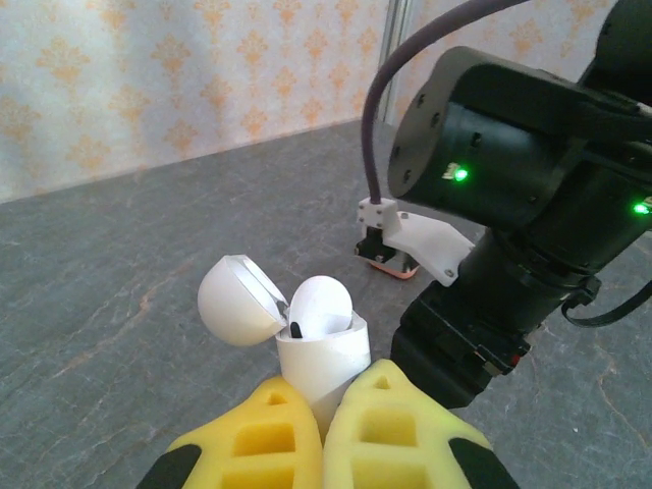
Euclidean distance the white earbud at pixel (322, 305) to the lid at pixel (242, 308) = 18 millimeters
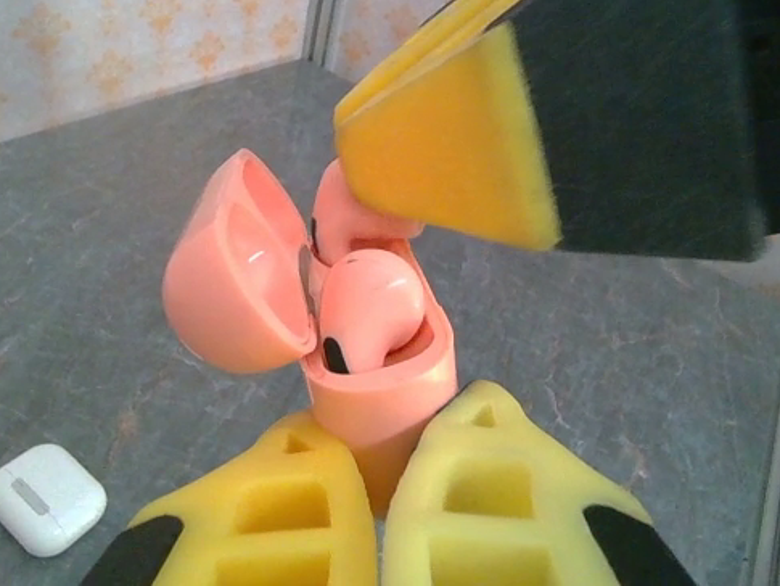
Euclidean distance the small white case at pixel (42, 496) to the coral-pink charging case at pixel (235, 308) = 337 millimeters
